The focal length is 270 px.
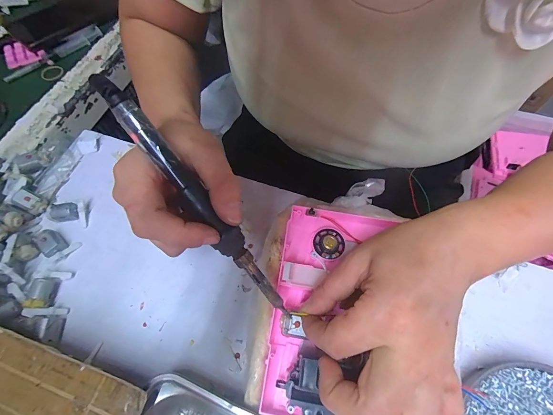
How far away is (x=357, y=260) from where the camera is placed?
0.613 ft

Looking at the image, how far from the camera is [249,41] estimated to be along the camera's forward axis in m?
0.229

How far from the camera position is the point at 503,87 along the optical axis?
0.631 feet

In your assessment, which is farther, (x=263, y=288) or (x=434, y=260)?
(x=263, y=288)

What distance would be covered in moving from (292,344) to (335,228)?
4.18 inches

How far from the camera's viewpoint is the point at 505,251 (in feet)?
0.613

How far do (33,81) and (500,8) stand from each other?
0.538 m

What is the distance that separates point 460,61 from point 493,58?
0.73 inches

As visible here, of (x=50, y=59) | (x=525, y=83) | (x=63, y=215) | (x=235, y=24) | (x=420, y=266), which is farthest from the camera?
(x=50, y=59)

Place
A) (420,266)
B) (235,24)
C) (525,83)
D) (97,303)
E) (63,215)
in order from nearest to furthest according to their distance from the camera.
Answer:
(420,266), (525,83), (235,24), (97,303), (63,215)

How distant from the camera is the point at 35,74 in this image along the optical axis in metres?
0.396

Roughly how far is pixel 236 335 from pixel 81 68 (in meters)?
0.417

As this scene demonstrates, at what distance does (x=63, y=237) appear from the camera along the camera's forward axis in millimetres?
286

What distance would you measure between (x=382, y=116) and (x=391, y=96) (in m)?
0.017

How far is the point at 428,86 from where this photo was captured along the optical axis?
0.654ft

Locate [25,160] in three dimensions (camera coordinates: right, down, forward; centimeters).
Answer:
(-28.5, -5.3, 30.9)

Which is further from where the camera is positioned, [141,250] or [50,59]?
[50,59]

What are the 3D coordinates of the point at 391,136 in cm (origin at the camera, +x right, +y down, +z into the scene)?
(9.8, -6.1, 23.3)

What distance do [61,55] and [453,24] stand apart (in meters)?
0.513

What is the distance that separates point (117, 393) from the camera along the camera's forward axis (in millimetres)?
182

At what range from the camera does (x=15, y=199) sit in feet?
0.933

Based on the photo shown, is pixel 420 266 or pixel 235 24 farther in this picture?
pixel 235 24

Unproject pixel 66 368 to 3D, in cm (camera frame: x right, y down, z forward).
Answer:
(-14.9, 11.4, 19.3)
